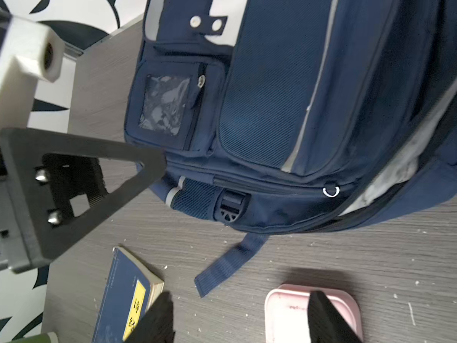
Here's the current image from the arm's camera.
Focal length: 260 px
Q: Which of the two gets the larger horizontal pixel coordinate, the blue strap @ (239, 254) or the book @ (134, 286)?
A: The blue strap.
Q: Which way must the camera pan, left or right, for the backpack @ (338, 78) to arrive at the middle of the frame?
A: Right.
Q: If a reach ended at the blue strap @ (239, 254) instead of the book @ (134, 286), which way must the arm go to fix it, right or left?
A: Left.
